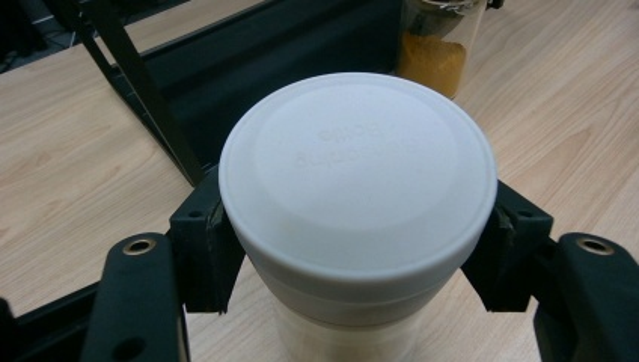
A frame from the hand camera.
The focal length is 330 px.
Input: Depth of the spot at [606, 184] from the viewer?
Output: 207 mm
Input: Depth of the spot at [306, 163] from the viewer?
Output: 72 mm
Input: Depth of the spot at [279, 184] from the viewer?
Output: 69 mm
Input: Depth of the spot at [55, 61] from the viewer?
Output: 371 mm
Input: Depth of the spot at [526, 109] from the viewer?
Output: 258 mm
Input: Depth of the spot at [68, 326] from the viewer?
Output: 63 mm
